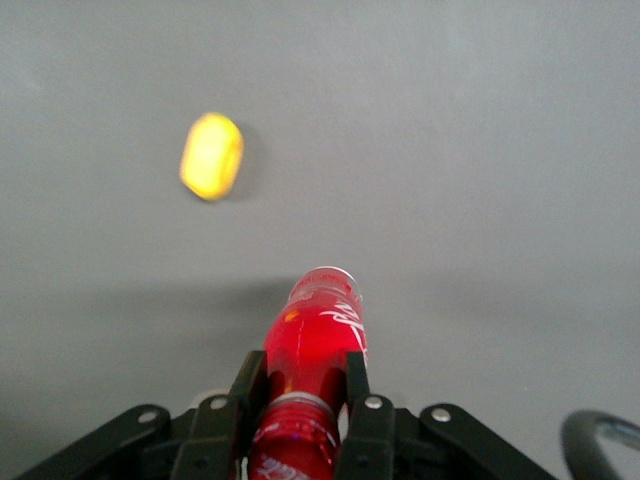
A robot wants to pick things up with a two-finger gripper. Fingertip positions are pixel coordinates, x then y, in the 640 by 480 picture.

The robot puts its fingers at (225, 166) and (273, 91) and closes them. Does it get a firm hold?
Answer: No

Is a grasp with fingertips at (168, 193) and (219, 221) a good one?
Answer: No

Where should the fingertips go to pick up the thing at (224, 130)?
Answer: [[185, 148], [246, 168]]

